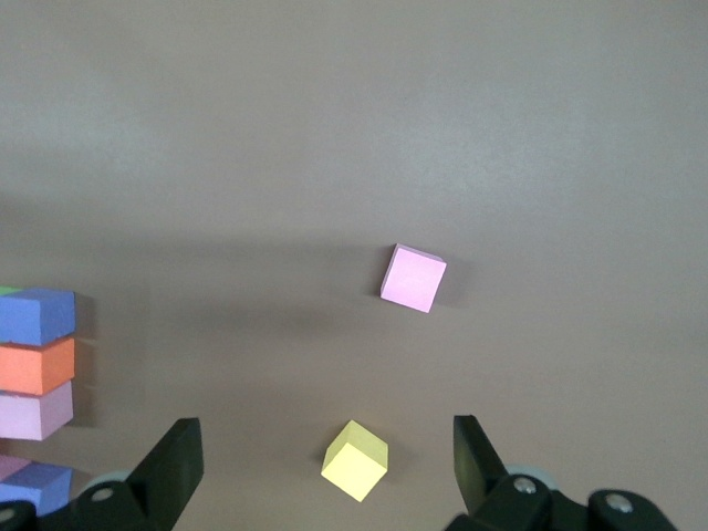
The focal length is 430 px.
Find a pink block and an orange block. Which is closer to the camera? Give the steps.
Pink block: at (414, 276), depth: about 49.4 cm
Orange block: at (30, 370), depth: about 54.7 cm
Depths: 49.4 < 54.7
Closer to the camera: pink block
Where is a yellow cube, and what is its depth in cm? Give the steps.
Pixel: (355, 465)
Endpoints: (338, 485), (374, 435)
Size in pixels = sqrt((374 - 338)^2 + (485 - 435)^2) = 62 px
Actual size: about 7.8 cm
Depth = focal length * actual size / size in pixels = 430 * 7.8 / 62 = 54.1 cm
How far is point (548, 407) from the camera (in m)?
0.569
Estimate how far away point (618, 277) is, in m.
0.536
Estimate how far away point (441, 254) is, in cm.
54.7
